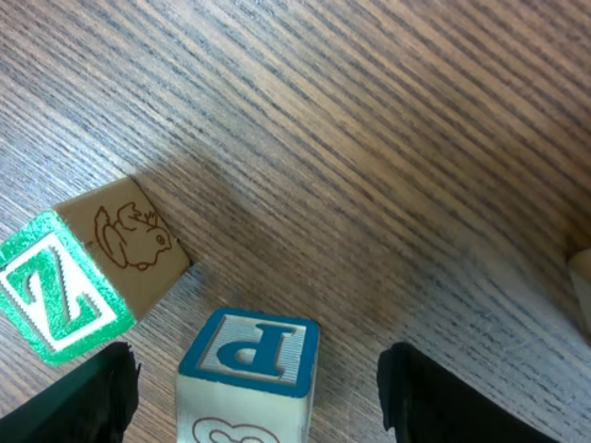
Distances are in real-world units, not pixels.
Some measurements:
point-to-point distance the point at <302, 310>–the point at <548, 289>: 59 mm
depth to the point at <308, 135>: 93 mm
the point at <432, 155> range from camera: 91 mm
